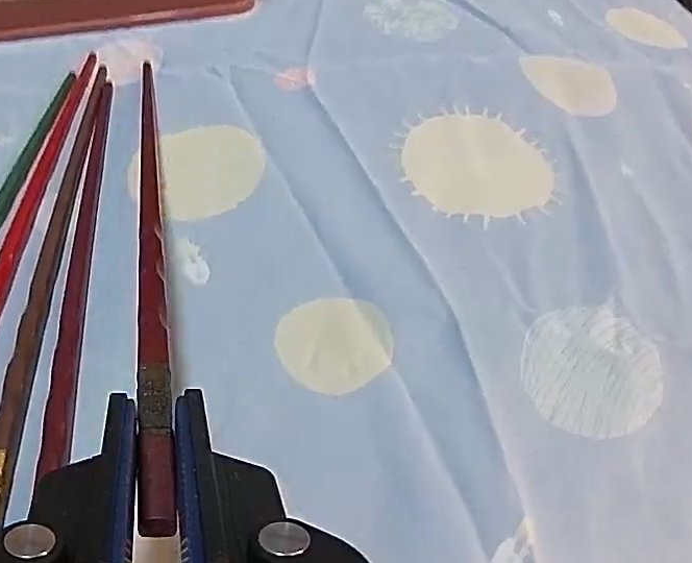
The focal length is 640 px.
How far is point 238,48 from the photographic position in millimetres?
297

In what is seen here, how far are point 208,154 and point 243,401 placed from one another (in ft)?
0.36

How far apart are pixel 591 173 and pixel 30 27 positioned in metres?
0.29

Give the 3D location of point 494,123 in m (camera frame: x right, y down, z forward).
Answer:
(0.065, -0.064, 0.264)

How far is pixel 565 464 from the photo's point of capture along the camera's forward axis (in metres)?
0.16

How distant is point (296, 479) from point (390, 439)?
0.03 metres

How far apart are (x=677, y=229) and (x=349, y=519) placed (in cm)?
16.9

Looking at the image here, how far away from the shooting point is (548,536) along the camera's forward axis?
150 mm

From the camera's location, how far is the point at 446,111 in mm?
268

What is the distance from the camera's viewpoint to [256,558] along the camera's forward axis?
0.07 metres

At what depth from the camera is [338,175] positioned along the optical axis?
0.775 feet

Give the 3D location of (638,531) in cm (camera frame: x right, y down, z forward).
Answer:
(8.2, 6.4, 15.2)

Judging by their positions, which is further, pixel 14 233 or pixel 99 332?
pixel 14 233

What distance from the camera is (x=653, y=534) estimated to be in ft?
0.49

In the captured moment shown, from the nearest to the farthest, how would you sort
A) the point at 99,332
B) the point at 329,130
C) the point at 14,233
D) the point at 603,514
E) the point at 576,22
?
the point at 603,514, the point at 99,332, the point at 14,233, the point at 329,130, the point at 576,22

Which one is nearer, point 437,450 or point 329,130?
point 437,450

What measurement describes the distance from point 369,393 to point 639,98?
217 millimetres

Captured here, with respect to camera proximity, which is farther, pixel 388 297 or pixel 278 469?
pixel 388 297

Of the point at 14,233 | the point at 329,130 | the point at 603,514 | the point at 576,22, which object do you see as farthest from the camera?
the point at 576,22

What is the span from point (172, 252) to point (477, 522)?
0.13 m

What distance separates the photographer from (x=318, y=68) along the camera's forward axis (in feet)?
0.94

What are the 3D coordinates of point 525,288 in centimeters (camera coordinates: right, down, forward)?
(5.9, 0.2, 20.4)

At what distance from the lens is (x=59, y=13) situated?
303 millimetres
